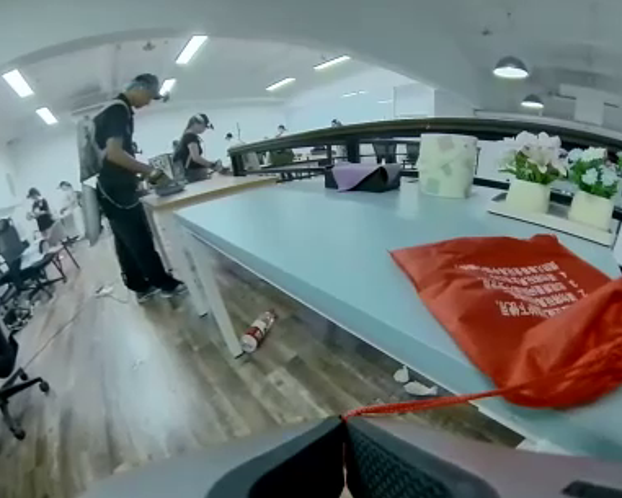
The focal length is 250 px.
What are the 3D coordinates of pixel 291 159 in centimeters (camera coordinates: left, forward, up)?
(24.4, 300.3, 109.2)

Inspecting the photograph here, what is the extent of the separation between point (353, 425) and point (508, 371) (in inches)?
4.83

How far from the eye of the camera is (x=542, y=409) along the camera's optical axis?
0.347 feet

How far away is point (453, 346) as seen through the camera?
0.17 m

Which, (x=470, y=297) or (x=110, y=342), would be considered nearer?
(x=470, y=297)

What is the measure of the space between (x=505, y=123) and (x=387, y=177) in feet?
1.57

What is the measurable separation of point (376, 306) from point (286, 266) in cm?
14.8

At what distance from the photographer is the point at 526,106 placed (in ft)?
13.89

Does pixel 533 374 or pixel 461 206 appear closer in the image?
pixel 533 374

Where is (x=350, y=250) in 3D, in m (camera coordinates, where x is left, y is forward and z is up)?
(-0.059, 0.370, -0.002)

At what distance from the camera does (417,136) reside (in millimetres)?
977

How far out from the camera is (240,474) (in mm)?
53

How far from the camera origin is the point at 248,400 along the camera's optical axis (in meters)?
0.91

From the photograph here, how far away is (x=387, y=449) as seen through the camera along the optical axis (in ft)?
0.21

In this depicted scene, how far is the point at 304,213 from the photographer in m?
0.61

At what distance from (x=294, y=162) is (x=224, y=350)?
2.35 m

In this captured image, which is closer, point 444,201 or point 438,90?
point 444,201
